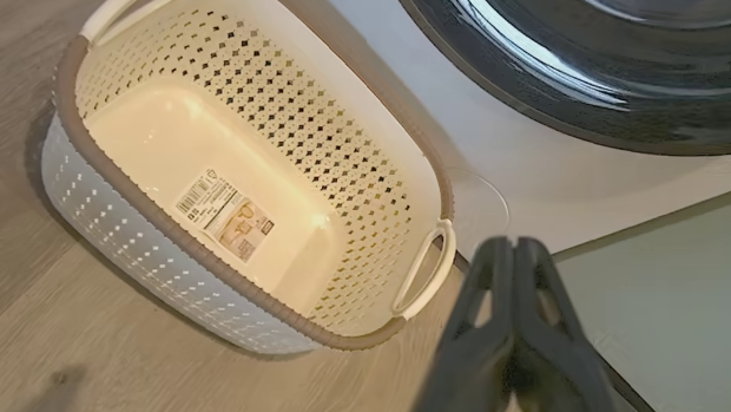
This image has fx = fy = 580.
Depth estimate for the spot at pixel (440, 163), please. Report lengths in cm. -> Around 56.3 cm.
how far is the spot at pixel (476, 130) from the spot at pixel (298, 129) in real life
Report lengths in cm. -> Around 17.8 cm.
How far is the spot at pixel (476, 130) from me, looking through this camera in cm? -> Around 56.9 cm.
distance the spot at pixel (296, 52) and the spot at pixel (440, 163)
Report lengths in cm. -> Around 16.7 cm.
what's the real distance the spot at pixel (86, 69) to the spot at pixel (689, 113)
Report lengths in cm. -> Around 43.6 cm.
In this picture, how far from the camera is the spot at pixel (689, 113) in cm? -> Around 40.6 cm.
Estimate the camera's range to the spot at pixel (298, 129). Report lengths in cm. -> Around 60.6 cm.
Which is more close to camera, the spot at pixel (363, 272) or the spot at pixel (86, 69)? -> The spot at pixel (86, 69).
